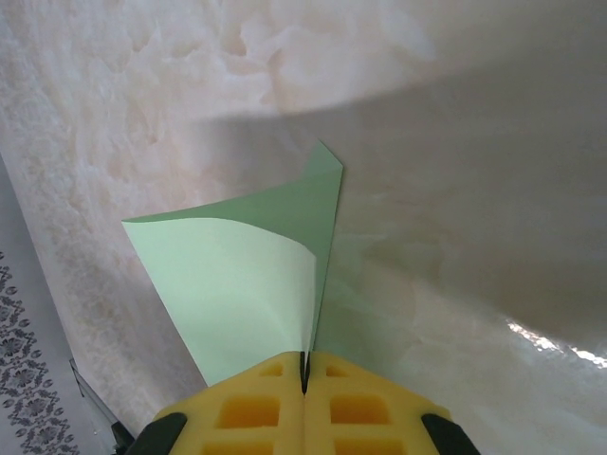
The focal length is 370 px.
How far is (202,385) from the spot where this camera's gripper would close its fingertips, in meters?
0.19

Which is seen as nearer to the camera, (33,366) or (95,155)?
(95,155)

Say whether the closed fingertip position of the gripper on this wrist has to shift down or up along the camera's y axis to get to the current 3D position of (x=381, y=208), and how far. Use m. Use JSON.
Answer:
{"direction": "up", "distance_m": 0.042}

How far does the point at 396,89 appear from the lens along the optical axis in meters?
0.10

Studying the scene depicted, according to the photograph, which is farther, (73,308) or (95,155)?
(73,308)

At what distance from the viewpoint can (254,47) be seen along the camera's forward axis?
0.13 m

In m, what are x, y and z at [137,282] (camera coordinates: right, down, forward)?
(-0.125, 0.039, 0.281)

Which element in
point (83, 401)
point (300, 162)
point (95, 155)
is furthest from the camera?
point (83, 401)

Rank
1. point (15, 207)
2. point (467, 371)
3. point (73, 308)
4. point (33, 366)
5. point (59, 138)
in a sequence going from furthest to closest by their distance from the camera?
1. point (33, 366)
2. point (15, 207)
3. point (73, 308)
4. point (59, 138)
5. point (467, 371)

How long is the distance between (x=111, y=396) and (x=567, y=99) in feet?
1.89

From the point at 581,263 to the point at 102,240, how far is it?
1.068ft

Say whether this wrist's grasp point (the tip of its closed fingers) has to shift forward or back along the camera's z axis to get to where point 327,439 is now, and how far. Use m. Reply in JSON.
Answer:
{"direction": "back", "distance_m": 0.036}

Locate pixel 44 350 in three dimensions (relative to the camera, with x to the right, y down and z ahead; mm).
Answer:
(-439, 201, 624)

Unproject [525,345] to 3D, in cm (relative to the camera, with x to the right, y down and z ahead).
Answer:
(5.6, 2.9, 9.4)

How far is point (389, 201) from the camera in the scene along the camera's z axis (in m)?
0.11

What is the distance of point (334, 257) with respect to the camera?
13.1cm

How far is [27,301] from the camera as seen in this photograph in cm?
59.5

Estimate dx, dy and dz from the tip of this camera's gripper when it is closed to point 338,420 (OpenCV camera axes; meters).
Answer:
(0.006, 0.002, -0.021)

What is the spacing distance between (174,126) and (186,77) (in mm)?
27

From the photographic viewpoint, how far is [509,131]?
8.2 cm

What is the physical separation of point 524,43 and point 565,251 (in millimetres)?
45

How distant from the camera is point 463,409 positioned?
0.11m

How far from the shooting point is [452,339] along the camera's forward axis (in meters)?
0.11

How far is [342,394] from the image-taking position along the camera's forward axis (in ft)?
0.23

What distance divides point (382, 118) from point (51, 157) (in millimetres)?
356

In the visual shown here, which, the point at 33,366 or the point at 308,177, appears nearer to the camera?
the point at 308,177

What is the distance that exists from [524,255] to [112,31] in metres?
0.21
